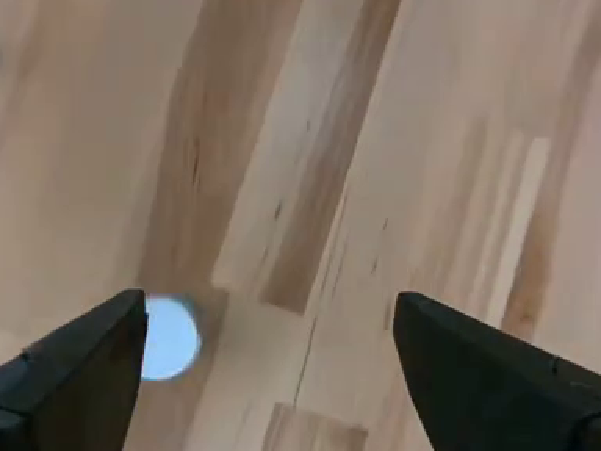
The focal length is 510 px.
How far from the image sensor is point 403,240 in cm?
24.5

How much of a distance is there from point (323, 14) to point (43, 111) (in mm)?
140

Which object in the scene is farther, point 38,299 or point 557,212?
point 557,212

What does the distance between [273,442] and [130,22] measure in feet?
0.68

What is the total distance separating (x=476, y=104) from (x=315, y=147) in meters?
0.08

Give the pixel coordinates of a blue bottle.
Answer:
[166, 335]

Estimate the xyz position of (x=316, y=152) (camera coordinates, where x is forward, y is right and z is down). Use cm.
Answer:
(24.1, 0.7, -3.4)

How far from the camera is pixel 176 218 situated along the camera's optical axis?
229 mm

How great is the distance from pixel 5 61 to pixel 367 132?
0.17m

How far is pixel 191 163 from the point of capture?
231 mm

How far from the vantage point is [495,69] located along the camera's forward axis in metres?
0.26

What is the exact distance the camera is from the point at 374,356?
0.24 metres

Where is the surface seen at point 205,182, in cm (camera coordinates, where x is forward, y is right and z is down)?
(23.2, -4.4, -2.0)

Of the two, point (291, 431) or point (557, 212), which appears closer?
point (291, 431)

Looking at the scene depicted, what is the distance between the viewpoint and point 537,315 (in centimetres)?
25.3

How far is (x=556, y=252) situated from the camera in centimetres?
25.7

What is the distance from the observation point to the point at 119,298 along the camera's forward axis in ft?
0.32
